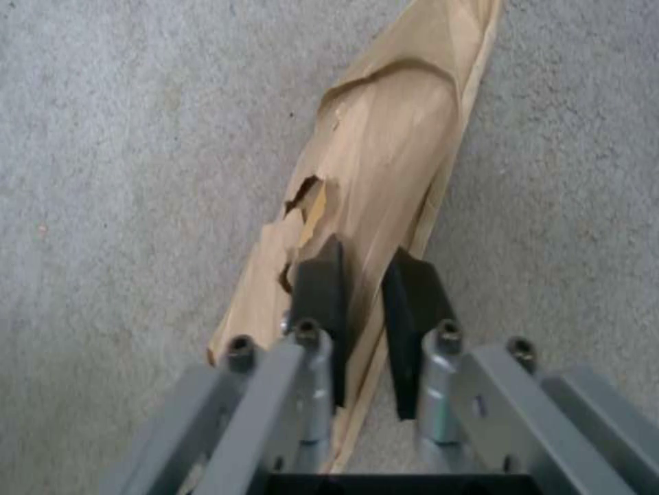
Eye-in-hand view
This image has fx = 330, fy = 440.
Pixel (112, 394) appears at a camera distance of 18.8 centimeters.
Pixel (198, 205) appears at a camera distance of 19.0 centimeters.
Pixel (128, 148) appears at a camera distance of 19.7 centimeters.
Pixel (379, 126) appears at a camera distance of 13.0 centimeters.
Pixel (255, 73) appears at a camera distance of 19.2 centimeters.
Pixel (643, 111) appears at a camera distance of 17.1 centimeters.
